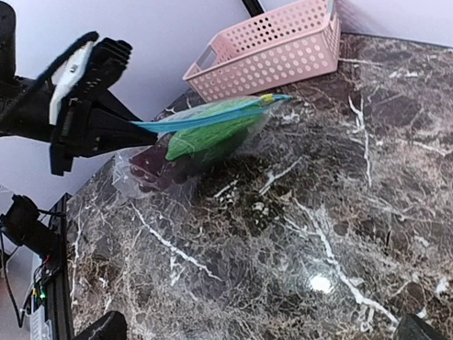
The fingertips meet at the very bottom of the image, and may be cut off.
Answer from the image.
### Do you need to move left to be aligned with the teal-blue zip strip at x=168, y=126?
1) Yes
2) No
1) Yes

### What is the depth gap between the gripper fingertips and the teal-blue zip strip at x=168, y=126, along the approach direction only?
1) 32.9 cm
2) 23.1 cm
2) 23.1 cm

